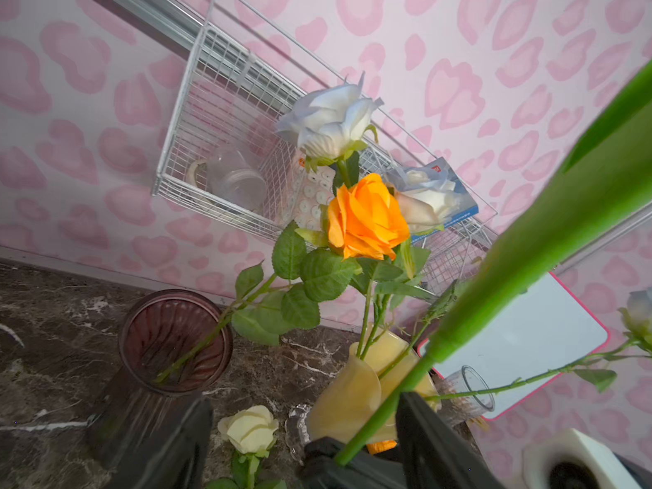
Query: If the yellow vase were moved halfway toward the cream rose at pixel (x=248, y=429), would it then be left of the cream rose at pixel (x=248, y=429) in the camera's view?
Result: no
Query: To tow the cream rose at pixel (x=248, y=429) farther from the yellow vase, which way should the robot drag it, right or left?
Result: left
